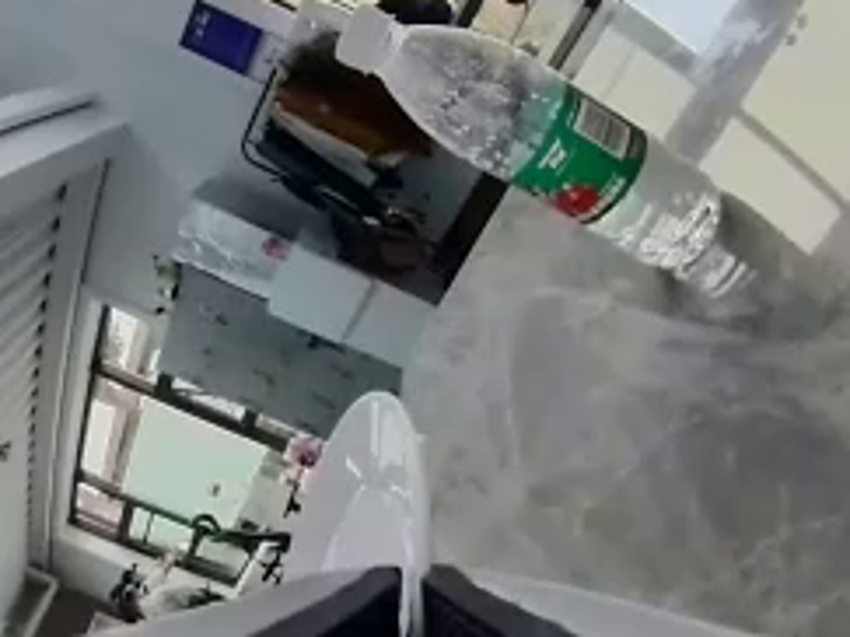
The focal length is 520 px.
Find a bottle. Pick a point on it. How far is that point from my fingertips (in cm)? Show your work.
Where the fingertips would meet: at (374, 556), depth ~ 10.7 cm
Bottle: at (477, 92), depth ~ 24.4 cm
Ahead = object depth - fingertip depth = 24.4 - 10.7 = 13.7 cm
Right of the fingertips ~ 4.1 cm
Down from the fingertips ~ -15.8 cm
Total distance = sqrt(ahead**2 + right**2 + down**2) = sqrt(13.7**2 + 4.1**2 + (-15.8)**2) = 21.3 cm
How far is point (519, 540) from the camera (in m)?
0.327
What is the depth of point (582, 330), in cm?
37.0
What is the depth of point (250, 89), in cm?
301.4
